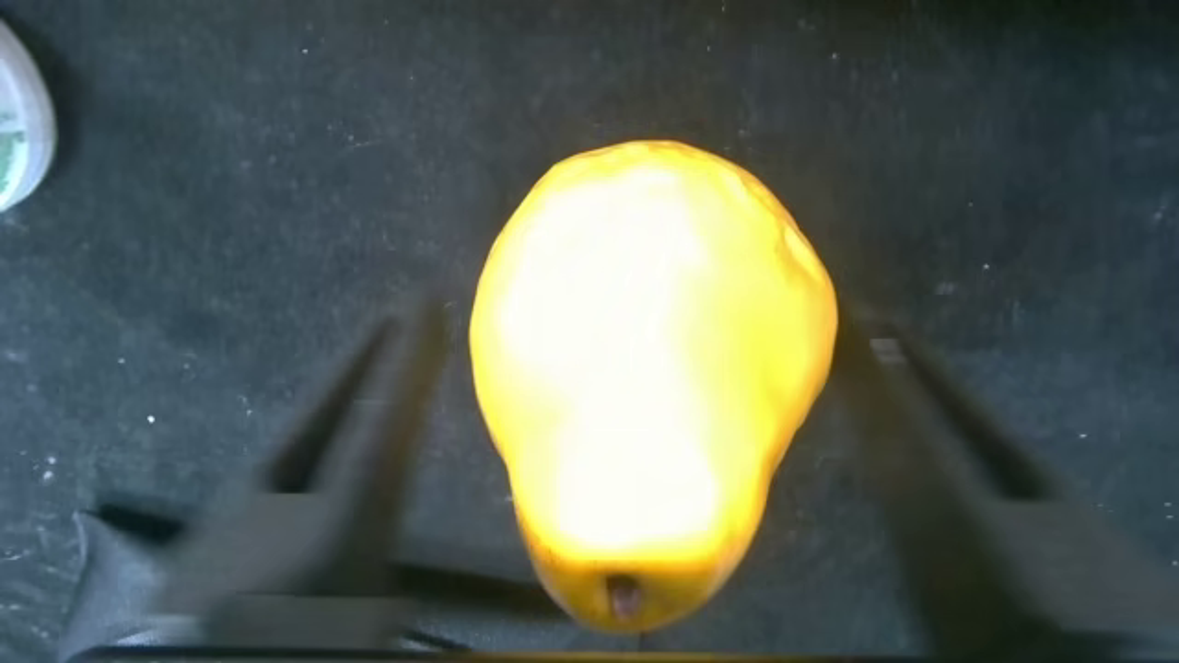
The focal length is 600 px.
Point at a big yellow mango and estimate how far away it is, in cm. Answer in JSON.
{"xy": [653, 319], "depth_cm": 8.4}
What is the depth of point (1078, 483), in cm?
15.9
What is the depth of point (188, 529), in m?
0.172
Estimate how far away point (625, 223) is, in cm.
9.2
